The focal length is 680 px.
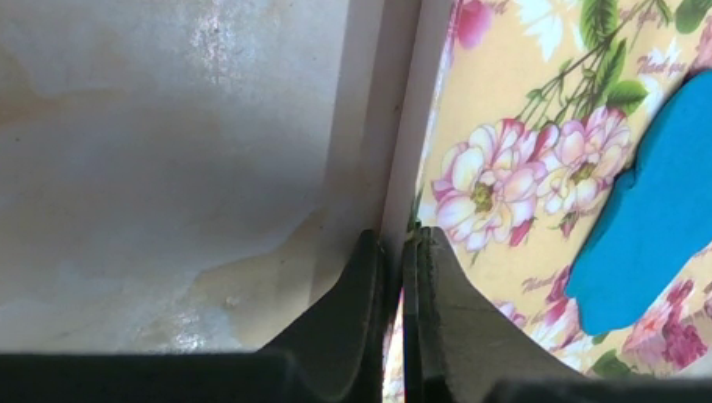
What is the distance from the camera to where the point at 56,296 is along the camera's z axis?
11.5 centimetres

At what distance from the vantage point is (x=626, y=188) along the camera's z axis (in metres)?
0.200

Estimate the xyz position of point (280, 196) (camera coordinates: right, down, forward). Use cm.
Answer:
(-1.4, -0.1, 13.2)

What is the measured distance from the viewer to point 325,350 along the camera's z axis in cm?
8.3

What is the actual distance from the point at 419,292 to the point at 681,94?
5.24 inches

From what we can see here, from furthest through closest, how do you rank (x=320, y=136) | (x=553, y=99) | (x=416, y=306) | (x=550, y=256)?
(x=550, y=256)
(x=553, y=99)
(x=320, y=136)
(x=416, y=306)

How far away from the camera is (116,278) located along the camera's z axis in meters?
0.120

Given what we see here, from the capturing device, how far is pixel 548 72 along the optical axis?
0.156 m

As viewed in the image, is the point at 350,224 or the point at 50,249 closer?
the point at 50,249

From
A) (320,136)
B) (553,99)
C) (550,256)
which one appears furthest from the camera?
(550,256)

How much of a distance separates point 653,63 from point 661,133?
26 mm

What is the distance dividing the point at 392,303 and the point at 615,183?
124 mm

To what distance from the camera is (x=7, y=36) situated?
0.092 m

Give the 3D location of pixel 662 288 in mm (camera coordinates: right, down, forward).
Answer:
(118, 33, 254)

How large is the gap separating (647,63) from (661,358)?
15.3 centimetres

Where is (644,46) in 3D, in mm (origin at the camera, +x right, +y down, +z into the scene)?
(78, -42, 174)

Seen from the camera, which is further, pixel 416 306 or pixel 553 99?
pixel 553 99

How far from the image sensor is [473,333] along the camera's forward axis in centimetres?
8.8

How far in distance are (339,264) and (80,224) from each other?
0.189 ft

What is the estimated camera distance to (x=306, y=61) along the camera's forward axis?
12.1 cm

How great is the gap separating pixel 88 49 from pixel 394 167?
2.64 inches

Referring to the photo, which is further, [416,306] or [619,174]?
[619,174]

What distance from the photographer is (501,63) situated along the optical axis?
0.478ft
